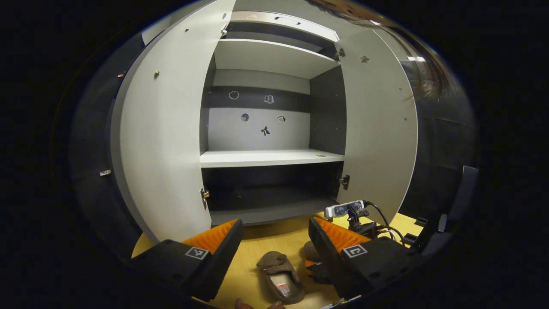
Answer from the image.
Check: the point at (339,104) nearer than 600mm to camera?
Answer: yes
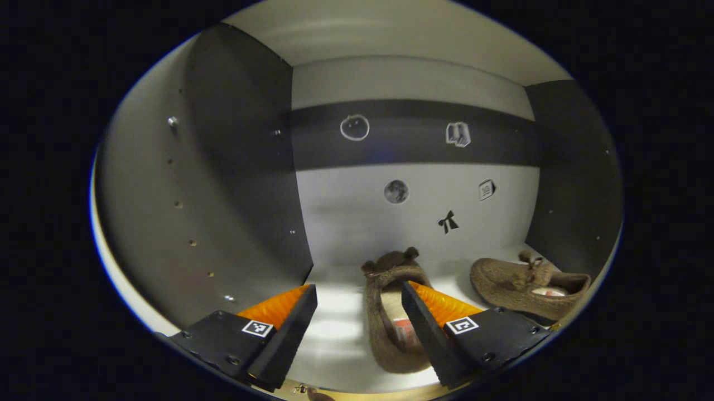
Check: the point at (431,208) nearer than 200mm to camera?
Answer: no
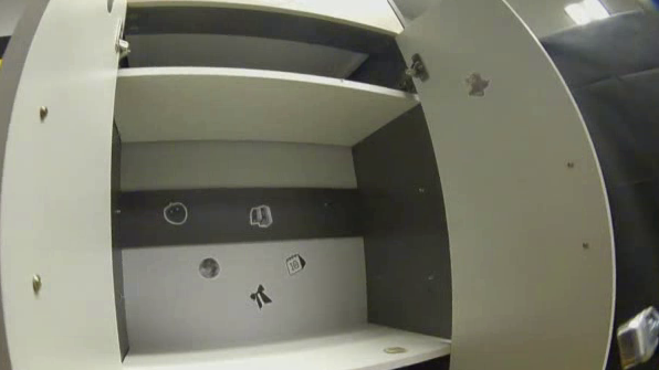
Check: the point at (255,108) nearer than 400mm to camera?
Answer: no
